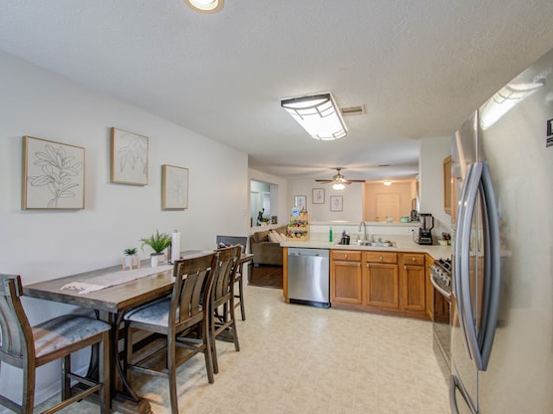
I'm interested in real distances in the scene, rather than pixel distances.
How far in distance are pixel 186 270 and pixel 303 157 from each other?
4018 mm

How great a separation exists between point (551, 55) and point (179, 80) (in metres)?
2.16

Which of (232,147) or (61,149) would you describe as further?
(232,147)

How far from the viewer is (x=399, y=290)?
349 centimetres

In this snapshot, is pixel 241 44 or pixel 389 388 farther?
pixel 389 388

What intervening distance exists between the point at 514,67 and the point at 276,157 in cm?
379

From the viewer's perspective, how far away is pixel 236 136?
12.6ft

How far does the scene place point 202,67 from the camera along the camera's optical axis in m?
1.98

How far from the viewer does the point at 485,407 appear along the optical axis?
1029 mm

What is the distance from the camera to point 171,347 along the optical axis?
1825 mm

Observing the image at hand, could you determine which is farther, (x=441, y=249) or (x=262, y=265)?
(x=262, y=265)

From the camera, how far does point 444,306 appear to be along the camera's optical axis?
258 cm

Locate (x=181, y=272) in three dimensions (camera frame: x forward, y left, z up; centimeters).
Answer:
(180, 63, -43)

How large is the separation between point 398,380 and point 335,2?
8.59 feet

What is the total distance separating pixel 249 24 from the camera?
4.98ft

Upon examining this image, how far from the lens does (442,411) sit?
1869 mm

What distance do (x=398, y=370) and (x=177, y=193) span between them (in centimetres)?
284

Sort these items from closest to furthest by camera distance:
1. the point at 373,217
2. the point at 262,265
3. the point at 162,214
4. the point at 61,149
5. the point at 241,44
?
the point at 241,44, the point at 61,149, the point at 162,214, the point at 262,265, the point at 373,217

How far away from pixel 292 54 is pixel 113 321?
218cm

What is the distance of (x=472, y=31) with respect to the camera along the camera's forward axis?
5.25ft

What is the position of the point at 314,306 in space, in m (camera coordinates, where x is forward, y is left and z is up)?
(3.85, -0.52, -1.38)

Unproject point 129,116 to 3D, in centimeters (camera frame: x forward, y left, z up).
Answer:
(268, 145, 89)

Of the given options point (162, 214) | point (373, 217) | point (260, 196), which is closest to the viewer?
point (162, 214)
